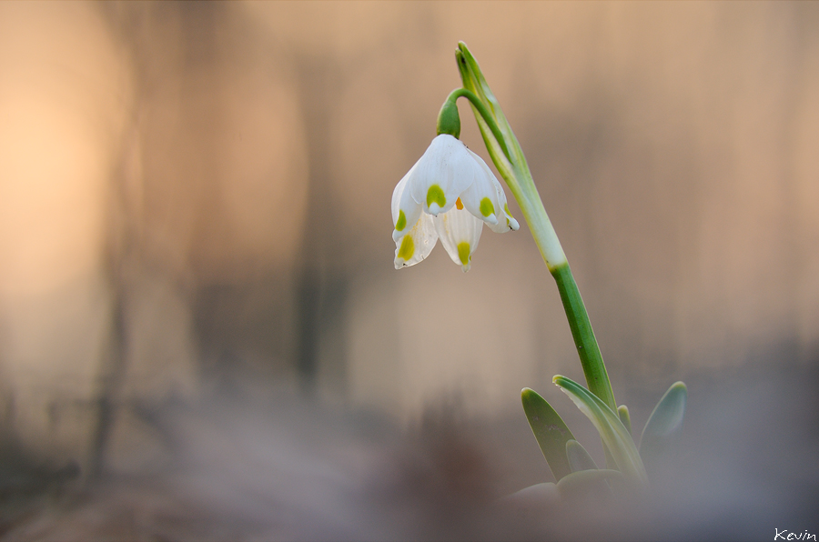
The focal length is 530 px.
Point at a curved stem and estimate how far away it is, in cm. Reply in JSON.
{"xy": [482, 115], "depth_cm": 9.5}
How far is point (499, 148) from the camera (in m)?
0.098
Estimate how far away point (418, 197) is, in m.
0.084
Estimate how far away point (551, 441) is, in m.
0.096
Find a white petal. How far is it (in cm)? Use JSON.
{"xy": [440, 175], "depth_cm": 8.3}
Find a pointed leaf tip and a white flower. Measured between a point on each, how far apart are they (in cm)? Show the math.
Pointed leaf tip: at (607, 429), depth ≈ 8.5 cm
White flower: at (447, 205), depth ≈ 8.2 cm
Difference in the image plane ≈ 4.4 cm
Depth difference = 8.5 − 8.2 = 0.3 cm
Total distance = √(difference in the image plane² + depth difference²) = √(4.4² + 0.3²) = 4.4 cm
